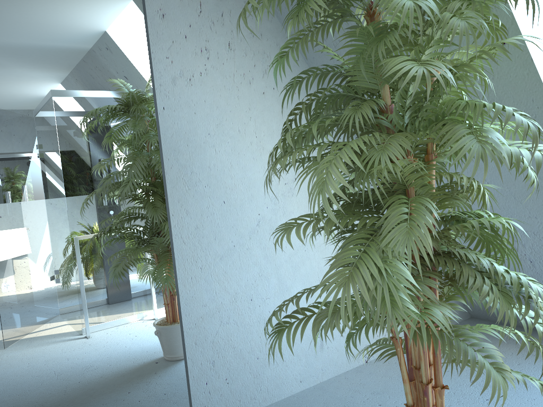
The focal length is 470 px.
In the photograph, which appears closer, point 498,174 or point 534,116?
point 534,116

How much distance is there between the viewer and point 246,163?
240 centimetres

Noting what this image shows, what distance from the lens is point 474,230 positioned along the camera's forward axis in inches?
56.8

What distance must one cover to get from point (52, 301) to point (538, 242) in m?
2.40

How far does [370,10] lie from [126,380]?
1.76 meters

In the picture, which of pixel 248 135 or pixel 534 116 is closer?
pixel 534 116

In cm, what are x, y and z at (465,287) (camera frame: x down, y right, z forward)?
(27, 62, 150)

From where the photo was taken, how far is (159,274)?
214 cm

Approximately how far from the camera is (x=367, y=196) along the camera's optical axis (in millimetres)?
1610

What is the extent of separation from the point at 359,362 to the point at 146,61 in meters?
2.05

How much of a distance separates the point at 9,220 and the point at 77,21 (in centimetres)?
86

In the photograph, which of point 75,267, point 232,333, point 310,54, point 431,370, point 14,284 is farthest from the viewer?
point 310,54

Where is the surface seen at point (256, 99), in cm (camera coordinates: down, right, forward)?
(-54, -8, 244)

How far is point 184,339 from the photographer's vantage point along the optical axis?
2.19 meters

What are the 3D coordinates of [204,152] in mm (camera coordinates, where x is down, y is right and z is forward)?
(-244, -321, 2265)

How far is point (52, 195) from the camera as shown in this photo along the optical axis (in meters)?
1.89

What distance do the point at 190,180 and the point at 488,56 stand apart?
4.65ft

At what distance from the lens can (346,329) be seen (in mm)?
2764

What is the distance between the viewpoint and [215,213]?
229cm

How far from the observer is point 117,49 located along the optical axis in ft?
6.74

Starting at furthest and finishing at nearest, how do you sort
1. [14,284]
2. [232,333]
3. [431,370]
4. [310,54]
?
[310,54] → [232,333] → [14,284] → [431,370]

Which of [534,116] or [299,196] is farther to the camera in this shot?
[299,196]

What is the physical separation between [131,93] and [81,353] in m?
1.13
